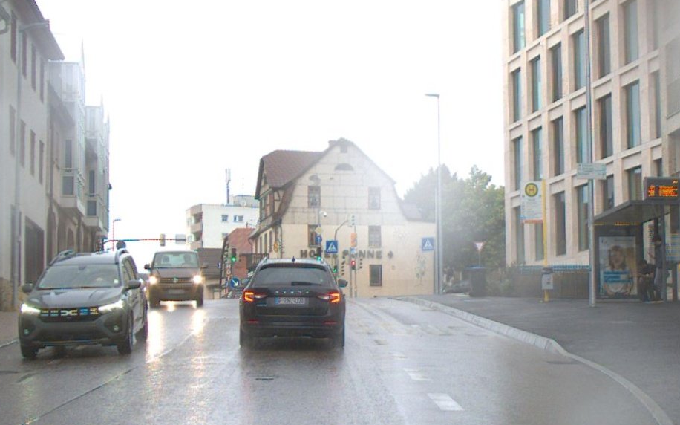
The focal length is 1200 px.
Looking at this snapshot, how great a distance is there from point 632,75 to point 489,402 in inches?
1753

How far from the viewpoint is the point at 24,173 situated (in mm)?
37980

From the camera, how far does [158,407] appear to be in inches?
475

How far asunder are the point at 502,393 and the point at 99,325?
8.00m

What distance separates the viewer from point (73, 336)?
19.5 m

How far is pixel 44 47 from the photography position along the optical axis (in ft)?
138

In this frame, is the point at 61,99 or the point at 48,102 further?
the point at 61,99

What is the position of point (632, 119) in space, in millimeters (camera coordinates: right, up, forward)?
(13717, 4147, 56180)

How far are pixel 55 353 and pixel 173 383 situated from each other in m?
6.44

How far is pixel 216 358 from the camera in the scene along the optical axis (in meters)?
17.9

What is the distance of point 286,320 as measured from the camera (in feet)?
62.4

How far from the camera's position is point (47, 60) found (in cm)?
4317

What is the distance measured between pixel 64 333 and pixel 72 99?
29225mm

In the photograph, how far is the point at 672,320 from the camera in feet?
82.8

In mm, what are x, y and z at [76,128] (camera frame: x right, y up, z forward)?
(-10286, 3138, 47345)

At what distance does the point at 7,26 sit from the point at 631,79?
30.7 m

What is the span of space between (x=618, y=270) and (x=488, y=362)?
1994 cm

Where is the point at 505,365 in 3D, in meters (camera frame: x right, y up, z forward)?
(2.41, -2.13, 17.30)

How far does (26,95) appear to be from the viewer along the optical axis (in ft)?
126
